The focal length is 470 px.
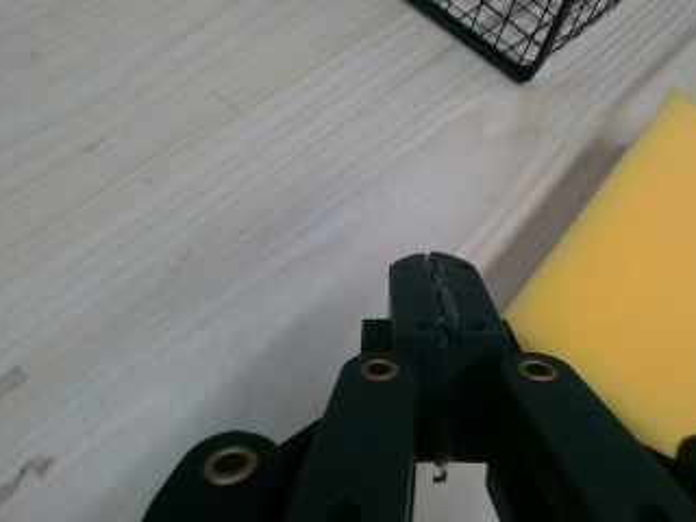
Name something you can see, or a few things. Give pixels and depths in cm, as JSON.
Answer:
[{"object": "sponge", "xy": [688, 294], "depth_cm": 12.0}, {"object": "basket", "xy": [518, 33], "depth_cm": 20.1}]

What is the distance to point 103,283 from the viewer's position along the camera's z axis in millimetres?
154

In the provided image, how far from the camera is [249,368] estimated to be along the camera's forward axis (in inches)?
5.60

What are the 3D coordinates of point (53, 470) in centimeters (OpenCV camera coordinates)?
(-7.8, 5.6, 13.2)

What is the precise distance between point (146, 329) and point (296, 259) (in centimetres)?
5.0

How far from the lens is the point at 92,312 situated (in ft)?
0.49

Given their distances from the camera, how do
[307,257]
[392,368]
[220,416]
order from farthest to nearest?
[307,257] > [220,416] > [392,368]

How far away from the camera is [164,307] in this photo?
0.15 meters

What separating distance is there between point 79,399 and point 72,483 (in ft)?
0.07

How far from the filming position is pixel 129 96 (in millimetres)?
186

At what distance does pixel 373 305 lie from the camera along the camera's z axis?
0.15m

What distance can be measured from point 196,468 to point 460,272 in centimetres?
6.0

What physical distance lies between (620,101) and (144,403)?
0.678ft

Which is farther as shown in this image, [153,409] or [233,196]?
[233,196]

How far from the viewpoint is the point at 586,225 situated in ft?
0.43

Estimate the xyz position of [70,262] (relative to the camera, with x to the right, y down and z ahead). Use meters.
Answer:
(-0.088, 0.000, 0.157)

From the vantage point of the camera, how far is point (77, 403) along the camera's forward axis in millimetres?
139

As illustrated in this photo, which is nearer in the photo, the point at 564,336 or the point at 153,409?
the point at 564,336
